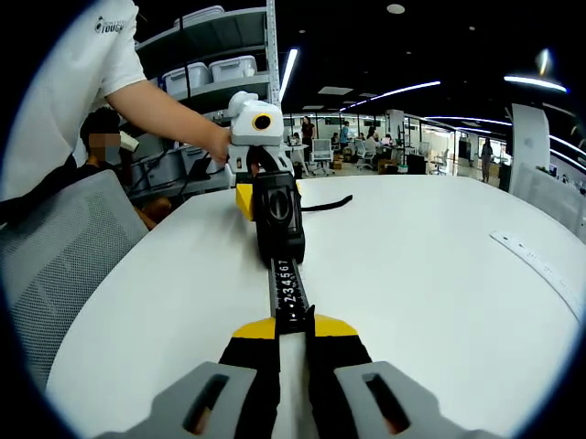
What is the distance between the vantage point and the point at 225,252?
21.7 cm

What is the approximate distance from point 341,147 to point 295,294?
18.412ft

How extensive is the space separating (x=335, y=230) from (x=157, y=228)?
33.1 cm

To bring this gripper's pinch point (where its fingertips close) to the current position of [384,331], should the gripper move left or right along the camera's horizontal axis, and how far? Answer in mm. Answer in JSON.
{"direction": "right", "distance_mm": 55}

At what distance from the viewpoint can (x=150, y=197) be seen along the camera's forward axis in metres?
0.99

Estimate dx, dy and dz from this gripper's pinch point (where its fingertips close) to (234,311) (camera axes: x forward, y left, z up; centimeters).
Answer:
(1.0, 5.2, -0.5)

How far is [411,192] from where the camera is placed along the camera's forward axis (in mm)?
392

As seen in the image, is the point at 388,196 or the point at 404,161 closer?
the point at 388,196

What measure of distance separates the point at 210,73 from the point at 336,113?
505.8cm

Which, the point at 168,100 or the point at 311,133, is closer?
the point at 168,100

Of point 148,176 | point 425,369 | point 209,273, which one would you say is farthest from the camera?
point 148,176

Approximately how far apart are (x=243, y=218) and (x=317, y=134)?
18.324 ft

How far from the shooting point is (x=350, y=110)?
4922 millimetres

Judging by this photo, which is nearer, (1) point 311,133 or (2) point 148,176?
(2) point 148,176

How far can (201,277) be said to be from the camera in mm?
174

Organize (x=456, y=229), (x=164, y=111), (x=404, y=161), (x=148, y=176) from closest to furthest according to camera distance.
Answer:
(x=456, y=229), (x=164, y=111), (x=148, y=176), (x=404, y=161)

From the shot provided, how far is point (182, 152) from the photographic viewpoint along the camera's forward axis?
1103 millimetres

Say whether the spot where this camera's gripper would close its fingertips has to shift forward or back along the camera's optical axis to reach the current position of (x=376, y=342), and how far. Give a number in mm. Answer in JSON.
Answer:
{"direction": "back", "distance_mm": 26}

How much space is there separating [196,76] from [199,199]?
96.1 centimetres

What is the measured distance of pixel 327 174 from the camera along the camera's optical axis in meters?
4.10

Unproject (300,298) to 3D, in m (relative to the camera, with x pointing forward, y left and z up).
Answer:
(0.130, -0.003, -0.051)

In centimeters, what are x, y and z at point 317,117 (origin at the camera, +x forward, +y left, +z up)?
(503.3, -60.7, 316.8)

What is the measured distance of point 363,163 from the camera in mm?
4680

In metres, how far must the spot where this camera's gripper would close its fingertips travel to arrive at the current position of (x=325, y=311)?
0.02

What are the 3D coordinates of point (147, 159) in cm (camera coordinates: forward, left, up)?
(105.7, 109.2, 48.7)

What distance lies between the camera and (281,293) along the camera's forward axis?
135mm

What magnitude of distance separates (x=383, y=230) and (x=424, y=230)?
0.208ft
